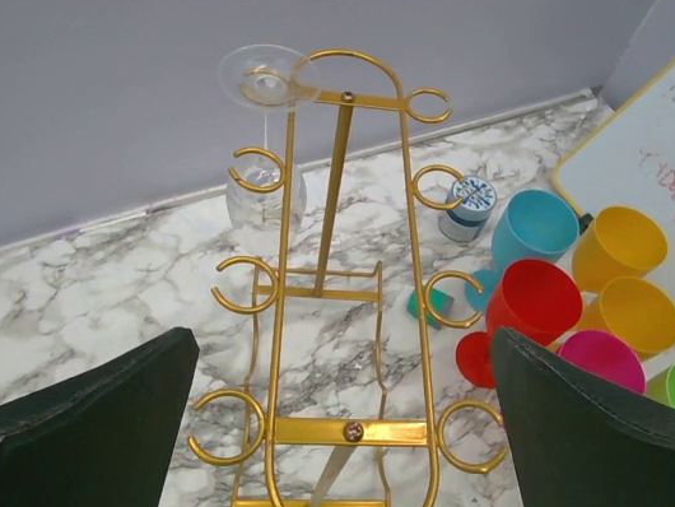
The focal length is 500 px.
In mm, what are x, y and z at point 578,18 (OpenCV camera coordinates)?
(372, -362, 759)

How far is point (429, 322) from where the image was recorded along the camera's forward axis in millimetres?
626

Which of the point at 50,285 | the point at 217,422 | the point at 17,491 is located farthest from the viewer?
the point at 50,285

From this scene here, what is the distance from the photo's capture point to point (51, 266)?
64.0cm

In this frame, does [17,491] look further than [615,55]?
No

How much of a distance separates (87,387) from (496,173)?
0.768 metres

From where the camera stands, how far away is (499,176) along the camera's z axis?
787mm

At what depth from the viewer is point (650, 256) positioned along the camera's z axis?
1.758 feet

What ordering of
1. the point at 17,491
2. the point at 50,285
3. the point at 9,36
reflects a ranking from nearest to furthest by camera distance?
1. the point at 17,491
2. the point at 9,36
3. the point at 50,285

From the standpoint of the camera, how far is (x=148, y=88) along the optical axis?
0.565 metres

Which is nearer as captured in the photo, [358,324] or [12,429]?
[12,429]

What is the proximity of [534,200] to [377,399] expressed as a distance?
291 mm

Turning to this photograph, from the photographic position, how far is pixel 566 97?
35.85 inches

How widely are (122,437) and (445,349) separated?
0.549m

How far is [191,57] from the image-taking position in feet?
1.824

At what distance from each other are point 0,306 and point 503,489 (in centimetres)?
62.1

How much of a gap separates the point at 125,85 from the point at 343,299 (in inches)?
13.11

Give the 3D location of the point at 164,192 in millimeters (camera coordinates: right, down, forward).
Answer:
(-237, -83, 705)

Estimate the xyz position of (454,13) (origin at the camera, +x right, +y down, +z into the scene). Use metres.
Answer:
(0.152, -0.311, 0.651)

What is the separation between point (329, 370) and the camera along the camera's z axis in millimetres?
593

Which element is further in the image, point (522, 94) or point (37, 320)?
point (522, 94)

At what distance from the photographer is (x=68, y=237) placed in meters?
0.665

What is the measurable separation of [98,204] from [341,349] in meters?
0.371
